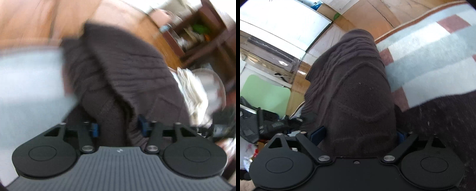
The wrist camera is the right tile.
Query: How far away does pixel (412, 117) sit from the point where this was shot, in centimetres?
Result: The depth is 14 cm.
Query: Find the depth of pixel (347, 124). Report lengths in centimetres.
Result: It's about 12 cm away.
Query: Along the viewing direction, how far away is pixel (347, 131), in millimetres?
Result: Roughly 117 mm from the viewpoint.
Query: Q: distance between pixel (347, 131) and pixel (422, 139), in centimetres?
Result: Around 8 cm.
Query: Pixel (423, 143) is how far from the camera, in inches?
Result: Around 3 in.
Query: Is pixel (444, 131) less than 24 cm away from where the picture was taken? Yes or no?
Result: yes
